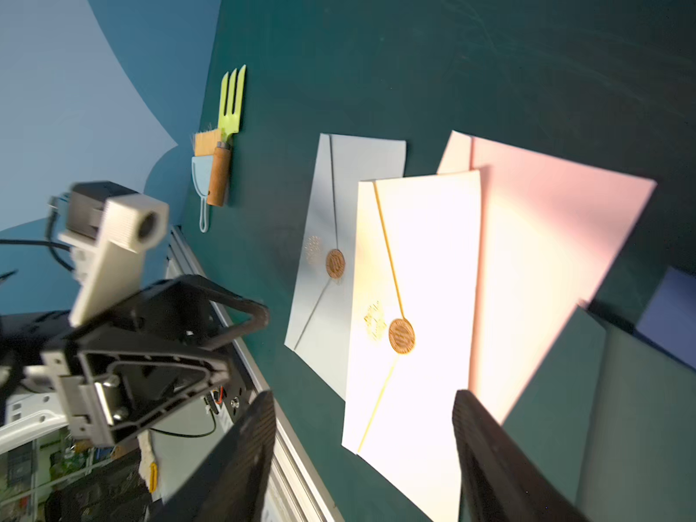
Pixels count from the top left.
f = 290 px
If the cream envelope @ 416,245 drifted to the left in the image, would it gain clearance from the pink envelope @ 562,211?
Yes.

From the camera's view, can you rule out the pink envelope @ 562,211 being to the right of the cream envelope @ 416,245?
No.

